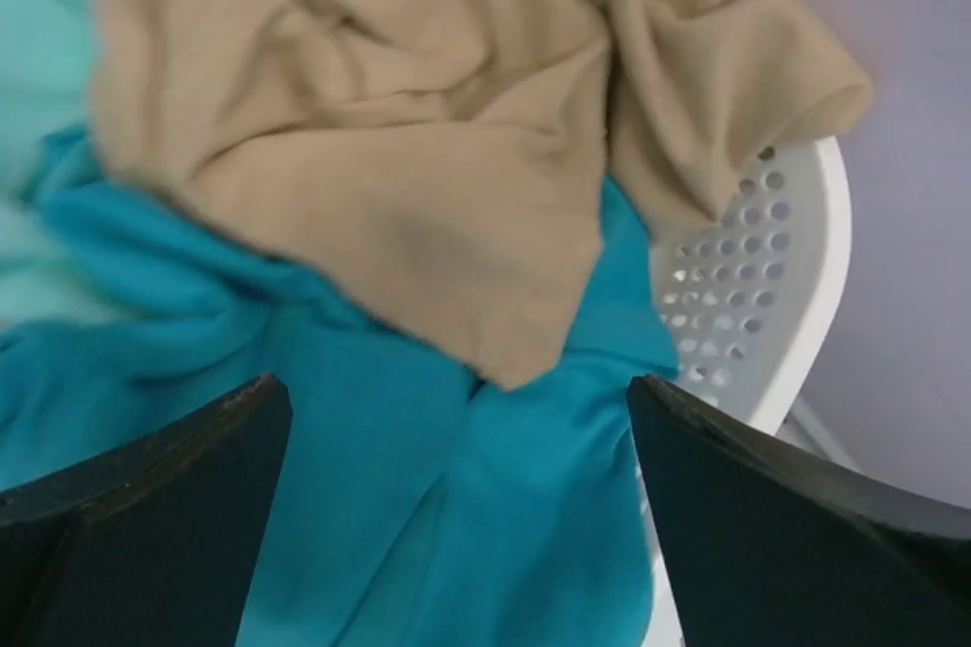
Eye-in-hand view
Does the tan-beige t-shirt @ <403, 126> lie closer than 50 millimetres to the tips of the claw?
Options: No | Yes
No
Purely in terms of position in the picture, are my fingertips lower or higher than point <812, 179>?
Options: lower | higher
lower
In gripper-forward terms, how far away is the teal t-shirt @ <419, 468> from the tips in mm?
6 millimetres
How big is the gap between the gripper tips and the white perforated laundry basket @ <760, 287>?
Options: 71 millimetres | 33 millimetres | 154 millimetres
154 millimetres
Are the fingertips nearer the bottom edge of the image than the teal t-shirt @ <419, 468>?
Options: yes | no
no
